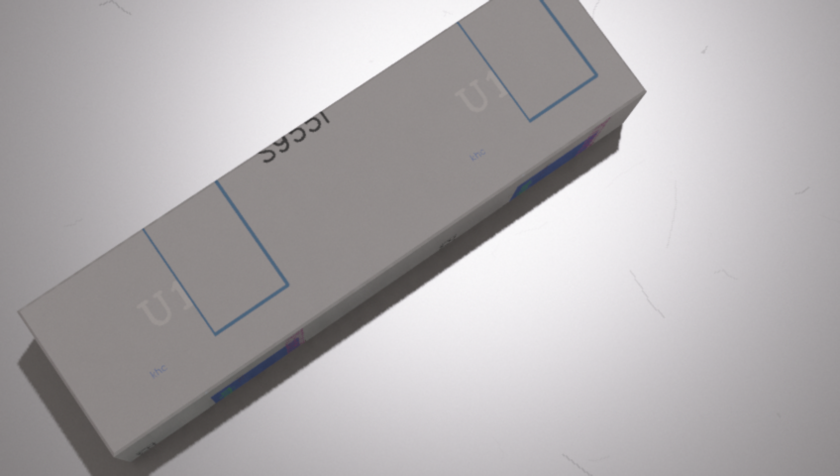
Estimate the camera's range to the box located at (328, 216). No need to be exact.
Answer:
Around 416 mm.
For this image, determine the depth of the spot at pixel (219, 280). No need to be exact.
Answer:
Around 411 mm.
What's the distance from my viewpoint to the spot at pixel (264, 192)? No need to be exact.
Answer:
Around 417 mm.
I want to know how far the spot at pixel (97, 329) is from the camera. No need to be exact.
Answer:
Around 406 mm.
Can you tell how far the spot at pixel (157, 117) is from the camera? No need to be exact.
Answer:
Around 456 mm.
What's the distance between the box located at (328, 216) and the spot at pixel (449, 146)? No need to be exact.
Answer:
Around 41 mm.
